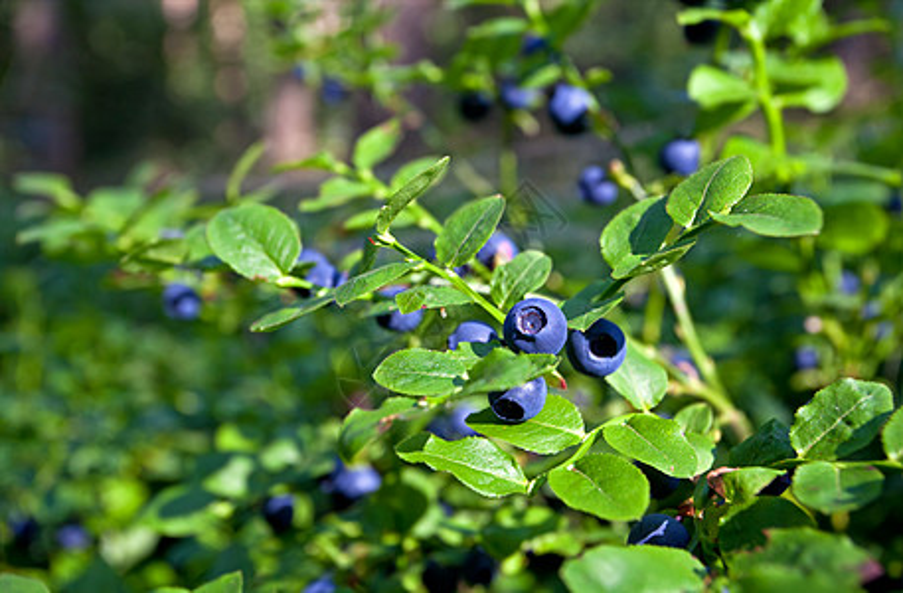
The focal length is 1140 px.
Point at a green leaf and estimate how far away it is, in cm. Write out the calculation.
Pixel: (467, 463)
Edge pixels: (402, 441), (526, 481)
Size in pixels = √((526 − 402)² + (481 − 441)²) = 130 px
Real size ≈ 1.8 cm
Distance = focal length × real size / size in pixels = 1140 × 1.8 / 130 = 15.8 cm
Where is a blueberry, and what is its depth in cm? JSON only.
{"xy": [658, 532], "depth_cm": 15.4}
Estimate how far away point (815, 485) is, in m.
0.141
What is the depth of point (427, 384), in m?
0.151
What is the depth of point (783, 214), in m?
0.153
